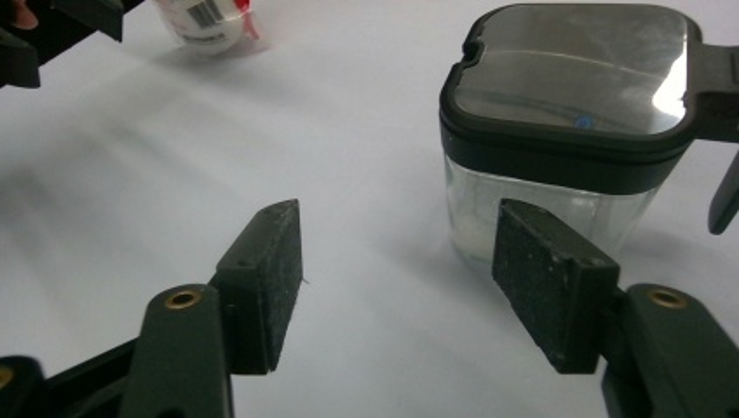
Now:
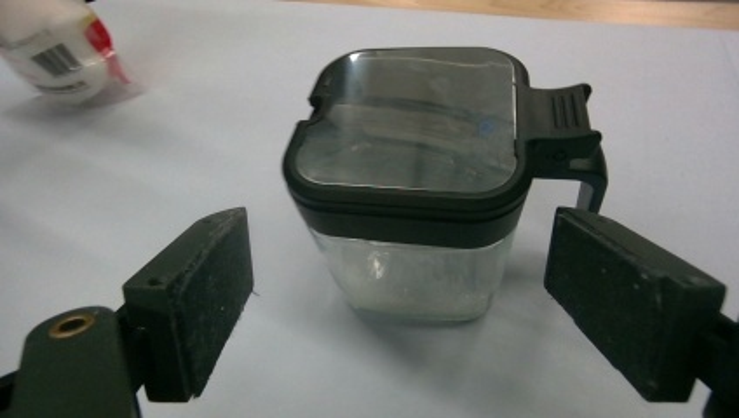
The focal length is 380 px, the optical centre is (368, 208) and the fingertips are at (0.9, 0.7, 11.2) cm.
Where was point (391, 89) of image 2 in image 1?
[549, 40]
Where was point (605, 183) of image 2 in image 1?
out of view
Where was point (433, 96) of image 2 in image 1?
[593, 48]
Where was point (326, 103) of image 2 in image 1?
[482, 49]
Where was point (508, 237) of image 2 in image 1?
[651, 193]
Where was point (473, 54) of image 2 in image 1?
[640, 11]
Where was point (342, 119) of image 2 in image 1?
[498, 64]
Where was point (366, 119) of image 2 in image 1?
[523, 65]
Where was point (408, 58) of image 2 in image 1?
[568, 12]
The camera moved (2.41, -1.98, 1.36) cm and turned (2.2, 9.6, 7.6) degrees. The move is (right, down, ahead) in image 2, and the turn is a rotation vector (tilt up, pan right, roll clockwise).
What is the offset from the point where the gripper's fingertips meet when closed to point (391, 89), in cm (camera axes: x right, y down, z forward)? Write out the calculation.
Match in image 1: (549, 40)
Lens distortion: small
Without the rotation = (549, 40) rotated by (-2.2, -9.6, -7.6) degrees = (453, 49)
Parallax in x = 453 - 391 = 62 px
Pixels from centre = 453 - 368 = 85 px
Depth = (focal length · move right - pixels from centre · move ahead) / parallax = (380 · 2.41 - 85 · 1.36) / 62 = (915.8 - 115.6) / 62 = 800.2 / 62 = 12.9 cm
Right of the camera = (x - centre x) · depth / focal length = (391 - 368) · 12.9 / 380 = 0.8 cm
Down from the camera = (y - centre y) · depth / focal length = (89 - 208) · 12.9 / 380 = -4.0 cm
From the fingertips = (right, down, depth) - fingertips = (0.8, -4.0, 12.9) - (0.9, 0.7, 11.2) = (-0.1, -4.7, 1.7) cm
Between the fingers? no
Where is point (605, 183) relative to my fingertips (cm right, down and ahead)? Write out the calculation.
Match in image 1: out of view, so can't triangulate
Estimated depth ≈ 12.2 cm
Right of the camera = (x - centre x) · depth / focal length = (605 - 368) · 12.2 / 380 = 7.6 cm
Down from the camera = (y - centre y) · depth / focal length = (183 - 208) · 12.2 / 380 = -0.8 cm
From the fingertips = (right, down, depth) - fingertips = (7.6, -0.8, 12.2) - (0.9, 0.7, 11.2) = (6.7, -1.5, 1.0) cm
Between the fingers? no
